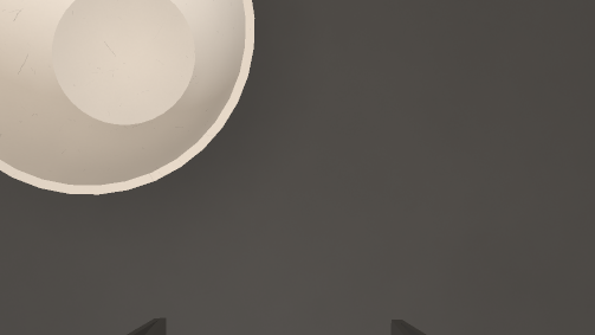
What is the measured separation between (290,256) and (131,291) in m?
0.069

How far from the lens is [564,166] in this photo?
0.165 metres

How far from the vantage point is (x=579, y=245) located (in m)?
0.166

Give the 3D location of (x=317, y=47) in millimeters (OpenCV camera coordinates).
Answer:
(8, -51, 160)

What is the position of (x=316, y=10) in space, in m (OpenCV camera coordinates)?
(0.008, -0.067, 0.159)

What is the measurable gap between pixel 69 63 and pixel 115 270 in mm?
88

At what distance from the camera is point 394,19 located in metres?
0.161

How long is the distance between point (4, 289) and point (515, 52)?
24.0cm

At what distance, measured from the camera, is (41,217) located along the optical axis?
0.506 feet

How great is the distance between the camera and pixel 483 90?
16.3 cm

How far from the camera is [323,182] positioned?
0.160 metres

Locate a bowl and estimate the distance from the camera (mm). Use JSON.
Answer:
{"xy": [85, 62], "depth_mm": 151}

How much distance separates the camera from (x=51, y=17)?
0.148 meters

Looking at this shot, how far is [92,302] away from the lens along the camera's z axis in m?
0.155
